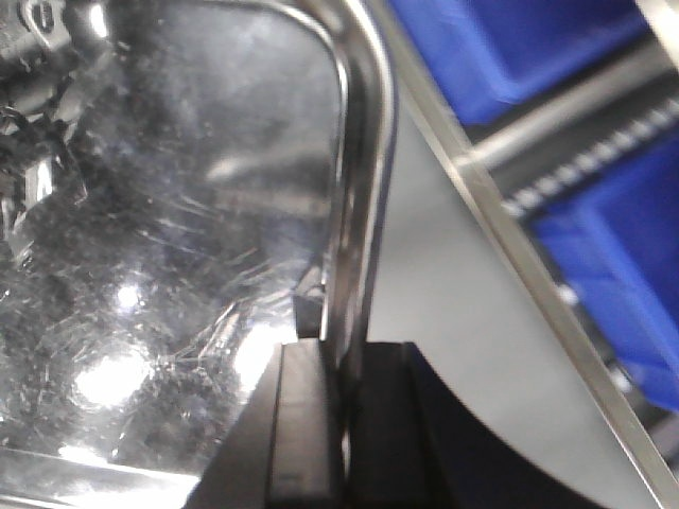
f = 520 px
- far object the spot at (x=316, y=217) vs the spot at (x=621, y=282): The spot at (x=621, y=282).
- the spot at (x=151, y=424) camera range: 174 mm.
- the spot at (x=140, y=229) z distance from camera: 156 mm.
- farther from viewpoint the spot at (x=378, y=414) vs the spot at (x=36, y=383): The spot at (x=36, y=383).
